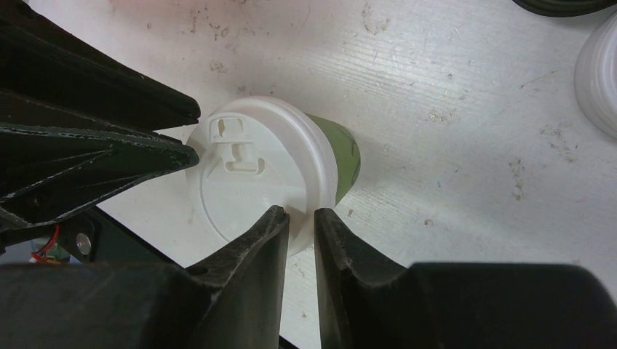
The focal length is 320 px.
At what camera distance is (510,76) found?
21.0 cm

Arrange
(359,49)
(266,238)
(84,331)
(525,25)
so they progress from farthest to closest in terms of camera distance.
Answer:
(359,49)
(525,25)
(266,238)
(84,331)

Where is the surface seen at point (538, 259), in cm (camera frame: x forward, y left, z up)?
(21.8, -16.2, -6.0)

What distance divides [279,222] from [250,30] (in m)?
0.223

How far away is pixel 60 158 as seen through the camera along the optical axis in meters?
0.132

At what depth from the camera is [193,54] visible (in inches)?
12.37

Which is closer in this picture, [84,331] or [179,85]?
[84,331]

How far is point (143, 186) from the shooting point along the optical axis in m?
0.371

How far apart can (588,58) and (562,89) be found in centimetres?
2.8

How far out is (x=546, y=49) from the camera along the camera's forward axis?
0.200 meters

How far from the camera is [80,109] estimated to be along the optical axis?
6.13 inches

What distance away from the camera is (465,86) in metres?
0.222

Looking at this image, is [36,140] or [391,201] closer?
[36,140]

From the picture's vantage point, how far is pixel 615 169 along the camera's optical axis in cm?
19.5

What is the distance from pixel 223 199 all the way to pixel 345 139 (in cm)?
10.5

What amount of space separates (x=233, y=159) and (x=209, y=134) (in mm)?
18

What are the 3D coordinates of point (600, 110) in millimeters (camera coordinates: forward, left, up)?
(172, -162, 35)

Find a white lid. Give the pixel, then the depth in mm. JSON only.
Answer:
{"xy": [255, 171], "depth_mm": 155}
